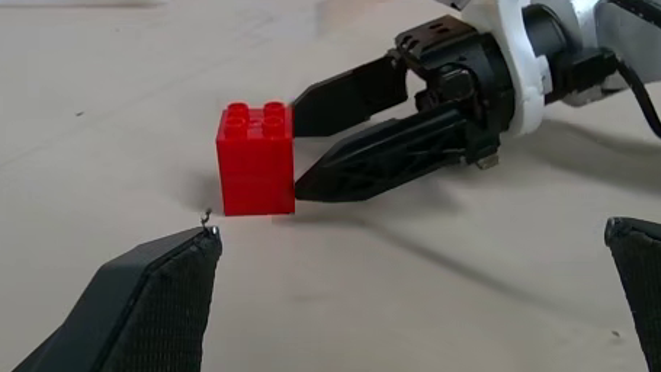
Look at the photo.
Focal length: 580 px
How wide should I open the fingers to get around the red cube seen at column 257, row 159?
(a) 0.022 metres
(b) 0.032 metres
(b)
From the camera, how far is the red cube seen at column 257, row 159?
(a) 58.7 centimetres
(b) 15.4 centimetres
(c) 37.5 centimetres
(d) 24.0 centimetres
(d)
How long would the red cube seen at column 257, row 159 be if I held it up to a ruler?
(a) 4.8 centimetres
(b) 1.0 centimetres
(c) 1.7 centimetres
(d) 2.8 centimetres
(a)
